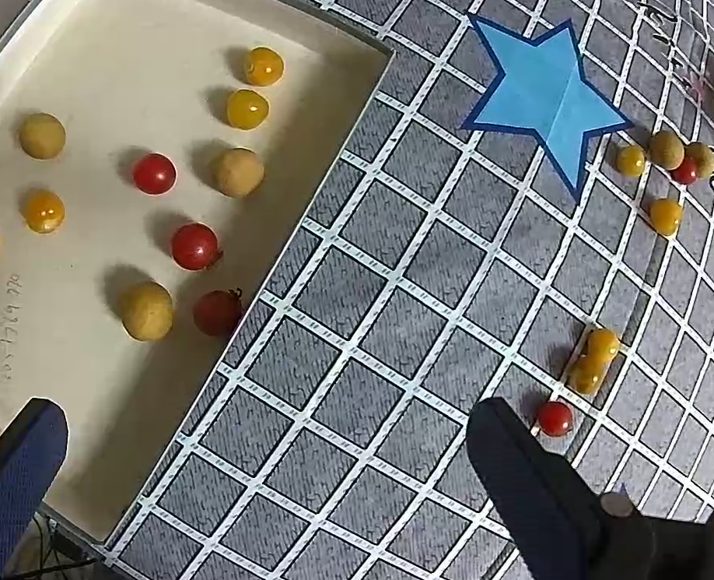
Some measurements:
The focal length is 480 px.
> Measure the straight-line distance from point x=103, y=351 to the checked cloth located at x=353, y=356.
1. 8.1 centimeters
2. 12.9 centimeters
2
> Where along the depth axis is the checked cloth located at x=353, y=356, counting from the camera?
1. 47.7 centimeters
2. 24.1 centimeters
2
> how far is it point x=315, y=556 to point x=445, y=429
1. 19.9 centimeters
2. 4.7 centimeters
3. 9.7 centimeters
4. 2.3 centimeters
3
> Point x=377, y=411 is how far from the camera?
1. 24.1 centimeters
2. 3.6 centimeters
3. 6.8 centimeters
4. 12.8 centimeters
1
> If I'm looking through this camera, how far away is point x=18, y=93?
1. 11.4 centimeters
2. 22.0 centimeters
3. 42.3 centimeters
2
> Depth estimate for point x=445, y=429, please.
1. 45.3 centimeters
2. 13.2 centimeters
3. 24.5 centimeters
3
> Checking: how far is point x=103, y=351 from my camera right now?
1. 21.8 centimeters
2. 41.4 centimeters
1
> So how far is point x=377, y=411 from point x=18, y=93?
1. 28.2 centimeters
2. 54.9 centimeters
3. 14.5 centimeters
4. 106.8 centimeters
1
